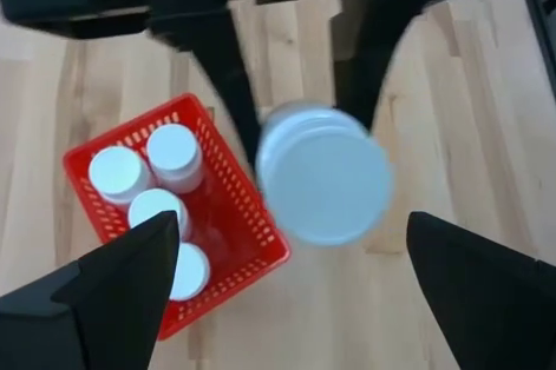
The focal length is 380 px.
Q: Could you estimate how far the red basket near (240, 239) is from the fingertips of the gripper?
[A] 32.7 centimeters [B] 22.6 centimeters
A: [B] 22.6 centimeters
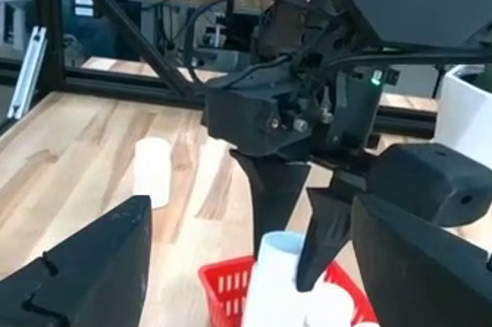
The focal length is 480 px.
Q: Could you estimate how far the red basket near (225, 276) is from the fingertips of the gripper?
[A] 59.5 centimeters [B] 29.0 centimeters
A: [B] 29.0 centimeters
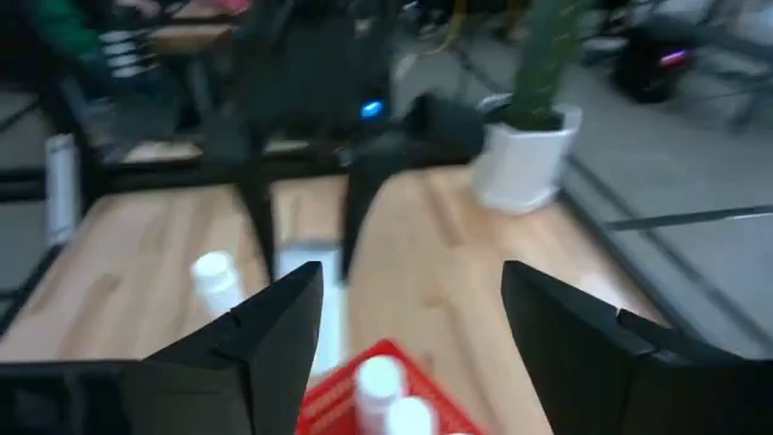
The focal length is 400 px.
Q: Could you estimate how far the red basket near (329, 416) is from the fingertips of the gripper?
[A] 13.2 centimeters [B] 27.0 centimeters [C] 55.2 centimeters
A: [B] 27.0 centimeters
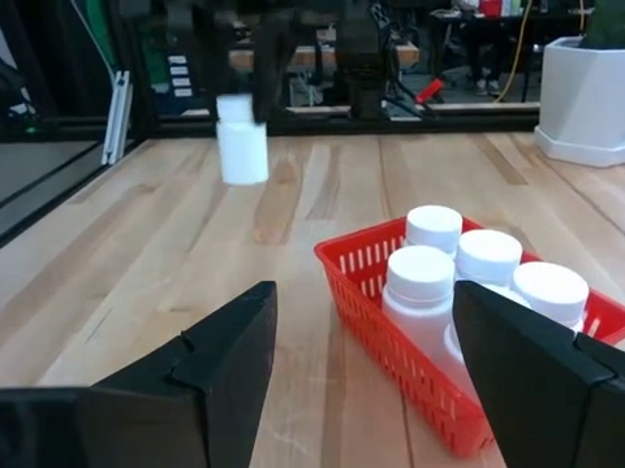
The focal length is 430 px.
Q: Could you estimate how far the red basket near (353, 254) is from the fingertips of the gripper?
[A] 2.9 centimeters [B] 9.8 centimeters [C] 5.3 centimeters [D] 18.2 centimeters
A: [D] 18.2 centimeters
